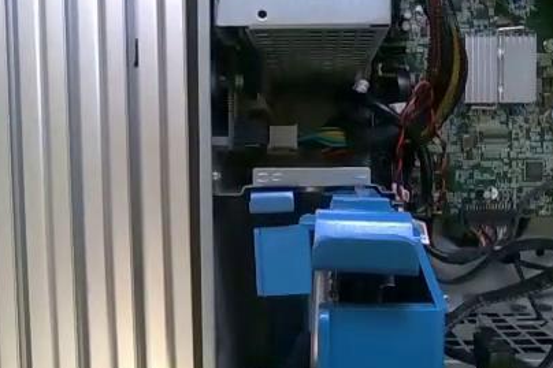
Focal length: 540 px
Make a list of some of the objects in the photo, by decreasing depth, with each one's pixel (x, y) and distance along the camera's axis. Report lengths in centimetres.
- black cable: [466, 255], 33.6 cm
- silver heat sink: [501, 64], 33.2 cm
- black cable: [374, 104], 27.2 cm

